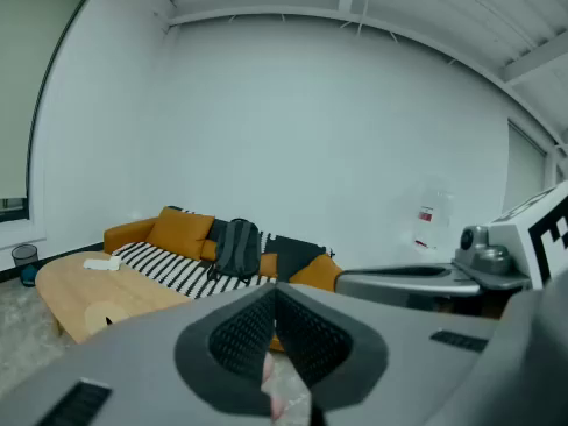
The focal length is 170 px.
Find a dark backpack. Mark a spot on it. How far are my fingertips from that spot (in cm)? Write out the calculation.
Where the fingertips would meet: at (282, 277), depth ≈ 11.0 cm
Dark backpack: at (238, 248), depth ≈ 123.7 cm
Forward = object depth - fingertip depth = 123.7 - 11.0 = 112.7 cm
Right of the fingertips ≈ -24.3 cm
Down from the fingertips ≈ 32.4 cm
Distance = √(forward² + right² + down²) = √(112.7² + (-24.3)² + 32.4²) = 119.8 cm
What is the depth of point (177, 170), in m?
1.580
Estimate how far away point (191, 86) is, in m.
1.541
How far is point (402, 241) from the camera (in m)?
1.244
